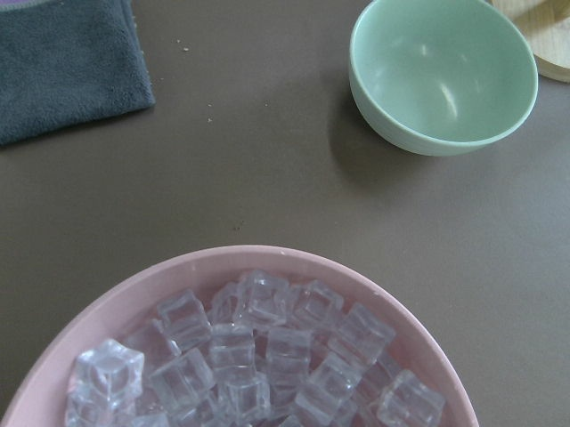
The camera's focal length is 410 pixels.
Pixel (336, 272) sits 20 cm from the camera.
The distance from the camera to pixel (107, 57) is 31 cm.
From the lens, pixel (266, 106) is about 33 cm away.
